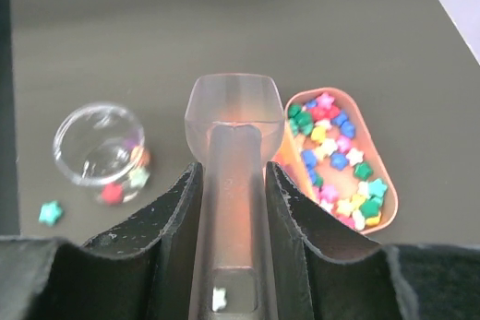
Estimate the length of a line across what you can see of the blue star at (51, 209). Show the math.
Actual span ≈ 2.6 cm
Endpoints: (48, 224), (54, 201)
Span in pixels = sqrt((54 - 48)^2 + (224 - 201)^2) = 24 px
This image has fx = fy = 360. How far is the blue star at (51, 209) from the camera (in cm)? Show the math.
Depth = focal length * actual span / span in pixels = 360 * 2.6 / 24 = 39.0 cm
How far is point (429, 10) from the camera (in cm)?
63.6
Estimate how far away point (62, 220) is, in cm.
41.1
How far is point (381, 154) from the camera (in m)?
0.503
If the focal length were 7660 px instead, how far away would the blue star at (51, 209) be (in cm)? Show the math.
Depth = focal length * actual span / span in pixels = 7660 * 2.6 / 24 = 829.8 cm
